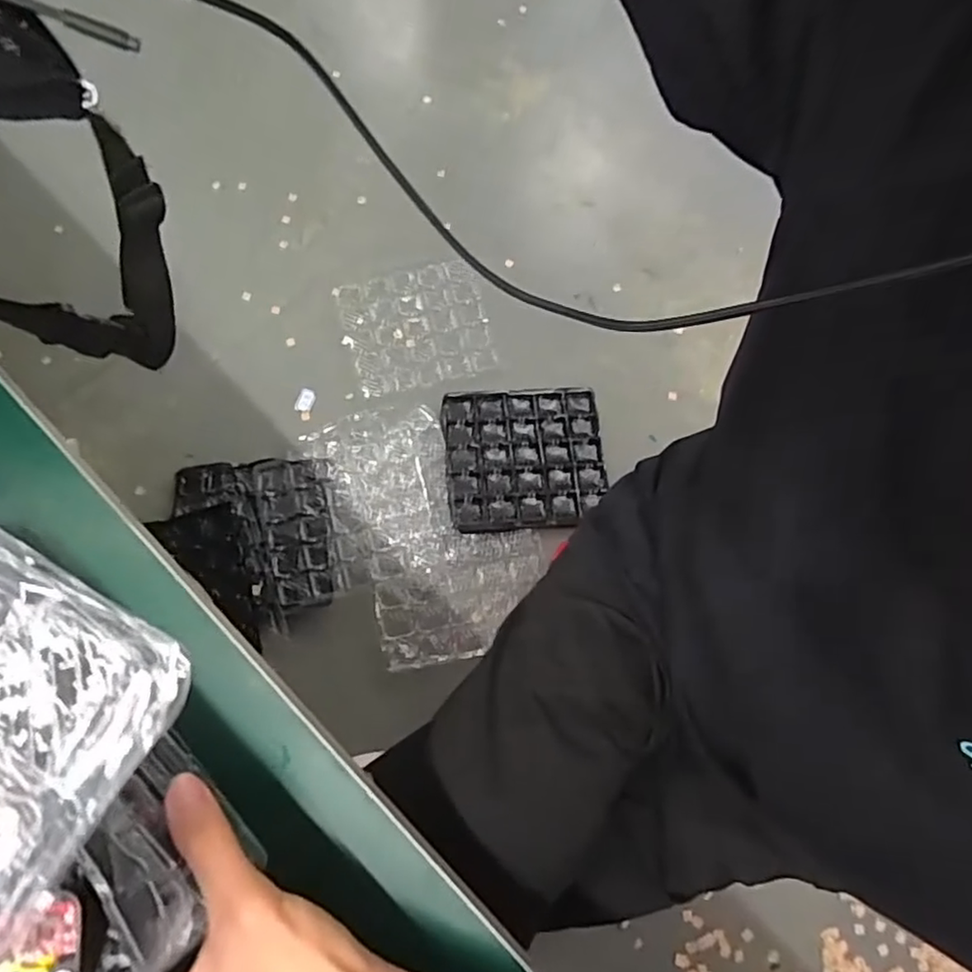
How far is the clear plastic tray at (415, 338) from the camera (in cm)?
120.2
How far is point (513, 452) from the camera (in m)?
1.126
